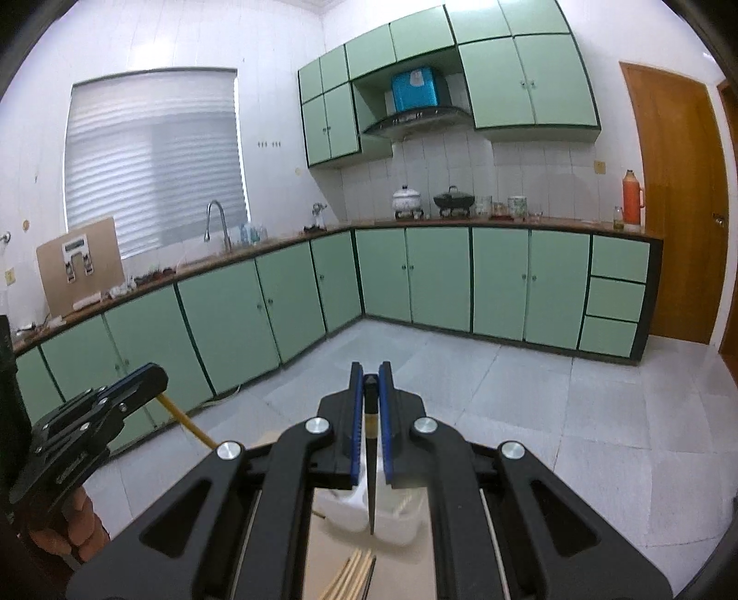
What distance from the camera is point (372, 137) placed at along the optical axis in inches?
77.98

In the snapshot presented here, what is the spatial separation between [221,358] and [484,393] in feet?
4.636

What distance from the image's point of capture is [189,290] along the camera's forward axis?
4.047 feet

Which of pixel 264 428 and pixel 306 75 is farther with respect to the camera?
pixel 306 75

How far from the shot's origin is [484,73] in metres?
1.158

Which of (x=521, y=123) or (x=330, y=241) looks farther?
(x=330, y=241)

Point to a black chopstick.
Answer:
[371,480]

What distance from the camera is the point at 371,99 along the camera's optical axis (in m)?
1.922

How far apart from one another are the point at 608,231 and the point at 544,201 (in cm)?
68.1

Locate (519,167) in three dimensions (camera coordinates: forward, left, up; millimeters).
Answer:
(1645, -1055, 959)

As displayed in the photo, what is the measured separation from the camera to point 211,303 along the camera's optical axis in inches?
52.41

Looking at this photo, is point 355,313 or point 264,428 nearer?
point 264,428

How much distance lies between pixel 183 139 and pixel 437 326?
2280 mm

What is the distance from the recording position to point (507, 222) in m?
1.408

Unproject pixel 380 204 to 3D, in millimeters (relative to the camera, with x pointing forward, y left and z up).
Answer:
(2490, -90, 904)

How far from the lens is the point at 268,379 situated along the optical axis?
5.364 ft

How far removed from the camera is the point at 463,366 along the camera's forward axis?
5.050 feet

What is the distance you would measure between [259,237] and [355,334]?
40.78 inches
